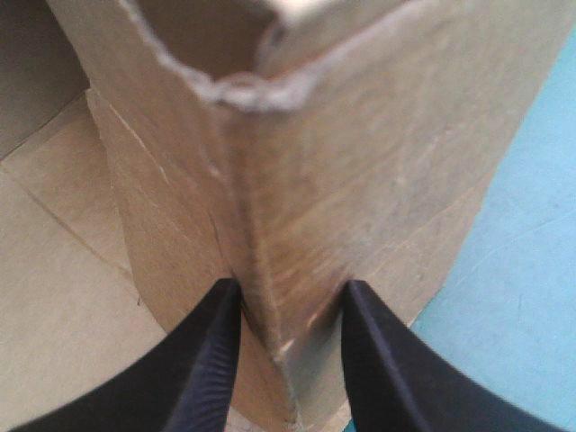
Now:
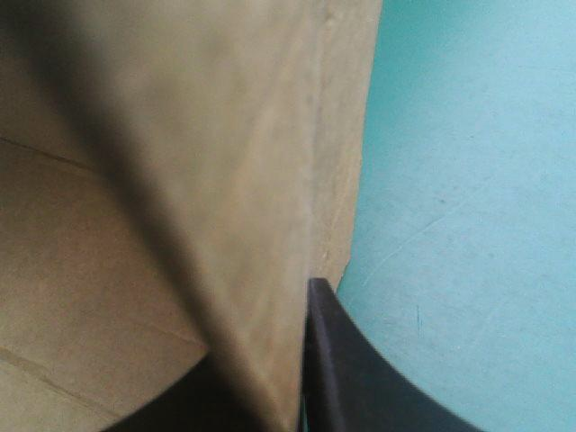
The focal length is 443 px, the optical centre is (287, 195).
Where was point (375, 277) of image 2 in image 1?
[483, 264]
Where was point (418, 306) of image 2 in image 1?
[521, 295]
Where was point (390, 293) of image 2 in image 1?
[496, 280]
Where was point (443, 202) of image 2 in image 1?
[557, 206]
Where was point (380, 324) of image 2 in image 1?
[483, 305]
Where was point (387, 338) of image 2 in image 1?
[489, 318]
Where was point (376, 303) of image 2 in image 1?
[482, 287]
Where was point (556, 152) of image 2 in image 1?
out of view
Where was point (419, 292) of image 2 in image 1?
[524, 283]
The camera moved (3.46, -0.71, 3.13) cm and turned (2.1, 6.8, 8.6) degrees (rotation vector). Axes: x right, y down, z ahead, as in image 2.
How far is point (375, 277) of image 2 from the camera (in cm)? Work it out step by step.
Same point in image 1: (483, 264)
Lens distortion: small
Without the rotation = (483, 264) rotated by (-2.1, -6.8, -8.6) degrees = (433, 252)
Parallax in x = 433 - 375 = 58 px
Pixels from centre = 433 - 287 = 146 px
Depth = (focal length * move right - pixels from centre * move ahead) / parallax = (443 * 3.46 - 146 * 3.13) / 58 = (1532.78 - 456.98) / 58 = 1075.8 / 58 = 18.5 cm
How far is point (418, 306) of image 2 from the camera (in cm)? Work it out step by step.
Same point in image 1: (521, 295)
Lens distortion: small
Without the rotation = (521, 295) rotated by (-2.1, -6.8, -8.6) degrees = (472, 275)
Parallax in x = 472 - 418 = 54 px
Pixels from centre = 472 - 287 = 185 px
Depth = (focal length * move right - pixels from centre * move ahead) / parallax = (443 * 3.46 - 185 * 3.13) / 54 = (1532.78 - 579.05) / 54 = 953.73 / 54 = 17.7 cm
